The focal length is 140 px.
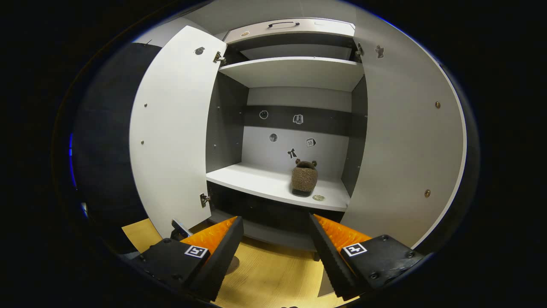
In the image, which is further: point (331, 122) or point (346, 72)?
point (331, 122)

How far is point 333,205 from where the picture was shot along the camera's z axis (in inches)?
12.29

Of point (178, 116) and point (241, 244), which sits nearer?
point (178, 116)

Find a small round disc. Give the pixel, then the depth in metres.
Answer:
(318, 197), 0.366 metres

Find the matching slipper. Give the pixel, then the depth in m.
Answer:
[304, 179], 0.371 m

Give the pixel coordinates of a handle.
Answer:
[284,24]

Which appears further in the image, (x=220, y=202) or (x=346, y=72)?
(x=220, y=202)

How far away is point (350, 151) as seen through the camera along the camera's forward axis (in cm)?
46.9

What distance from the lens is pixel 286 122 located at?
592 millimetres

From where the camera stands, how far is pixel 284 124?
59.7cm

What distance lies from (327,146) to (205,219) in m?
0.613

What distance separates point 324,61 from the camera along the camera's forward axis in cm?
28.6

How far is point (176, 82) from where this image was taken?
0.785 ft

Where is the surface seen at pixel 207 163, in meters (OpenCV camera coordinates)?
(-0.243, 0.025, 0.445)

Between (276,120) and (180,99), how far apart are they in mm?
425

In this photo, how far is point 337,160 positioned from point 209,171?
530 millimetres

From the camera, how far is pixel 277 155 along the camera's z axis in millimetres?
632

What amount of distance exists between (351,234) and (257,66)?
0.530 meters

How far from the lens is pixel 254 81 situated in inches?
20.06

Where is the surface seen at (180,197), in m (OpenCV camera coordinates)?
(-0.292, 0.142, 0.329)
